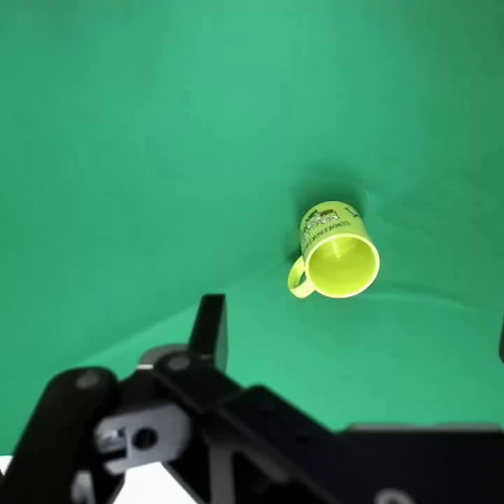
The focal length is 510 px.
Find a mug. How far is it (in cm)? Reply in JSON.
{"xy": [339, 261], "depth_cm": 66.0}
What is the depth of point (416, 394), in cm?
82.7
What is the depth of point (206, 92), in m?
0.59
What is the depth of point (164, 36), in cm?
55.7
